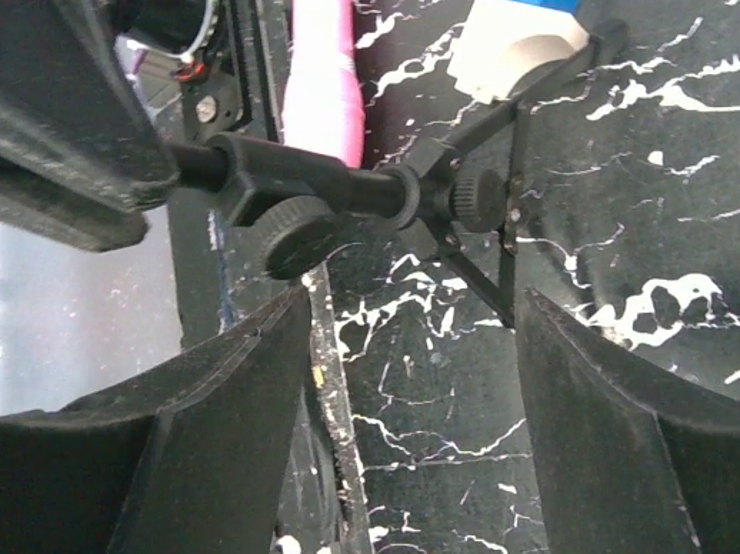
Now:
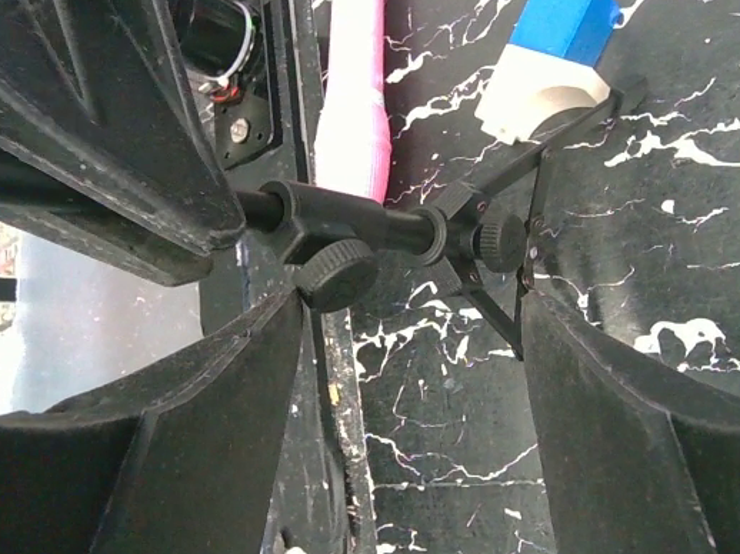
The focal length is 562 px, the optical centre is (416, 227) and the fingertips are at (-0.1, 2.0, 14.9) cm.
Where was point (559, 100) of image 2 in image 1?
[536, 53]
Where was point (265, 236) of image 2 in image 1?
[211, 197]
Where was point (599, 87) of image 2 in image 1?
[576, 33]
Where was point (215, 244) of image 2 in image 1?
[141, 197]
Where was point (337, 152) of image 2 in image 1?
[306, 119]
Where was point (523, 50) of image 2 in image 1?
[495, 0]
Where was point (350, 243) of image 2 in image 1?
[305, 200]
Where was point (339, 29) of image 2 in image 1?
out of view
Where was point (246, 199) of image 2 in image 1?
[184, 153]
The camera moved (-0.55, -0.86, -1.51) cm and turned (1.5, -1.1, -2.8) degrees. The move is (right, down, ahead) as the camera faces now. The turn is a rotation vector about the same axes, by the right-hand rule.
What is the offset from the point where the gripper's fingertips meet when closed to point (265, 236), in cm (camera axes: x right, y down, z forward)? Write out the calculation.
Same point in image 1: (211, 197)
Lens distortion: small
Without the rotation = (211, 197) rotated by (-1.5, 1.1, 2.8) degrees = (225, 202)
Shift in x = 225 − 265 = -40 px
Pixels from centre = 225 − 416 = -191 px
Depth = (focal length × move right − pixels from centre × move ahead) / shift = (562 × (-0.55) − (-191) × (-1.51)) / (-40) = (-309.1 − 288.41) / (-40) = -597.51 / (-40) = 14.9 cm
Right of the camera = (x − centre x) × depth / focal length = (265 − 416) × 14.9 / 562 = -4.0 cm
Down from the camera = (y − centre y) × depth / focal length = (236 − 227) × 14.9 / 562 = 0.2 cm
Offset = (right, down, depth) − fingertips = (-4.0, 0.2, 14.9) − (-0.1, 2.0, 14.9) = (-3.9, -1.8, 0.0) cm
Would closing now pinch that exact spot? maybe
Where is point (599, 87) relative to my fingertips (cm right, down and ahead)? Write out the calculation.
Same point in image 1: (576, 33)
Lens distortion: small
Without the rotation = (576, 33) rotated by (-1.5, 1.1, 2.8) degrees = (595, 57)
Shift in y = 57 − 87 = -30 px
Pixels from centre = 57 − 227 = -170 px
Depth = (focal length × move down − pixels from centre × move ahead) / shift = (562 × (-0.86) − (-170) × (-1.51)) / (-30) = (-483.32 − 256.7) / (-30) = -740.02 / (-30) = 24.7 cm
Right of the camera = (x − centre x) × depth / focal length = (599 − 416) × 24.7 / 562 = 8.0 cm
Down from the camera = (y − centre y) × depth / focal length = (87 − 227) × 24.7 / 562 = -6.2 cm
Offset = (right, down, depth) − fingertips = (8.0, -6.2, 24.7) − (-0.1, 2.0, 14.9) = (8.1, -8.2, 9.8) cm
Would closing now pinch that exact spot? no
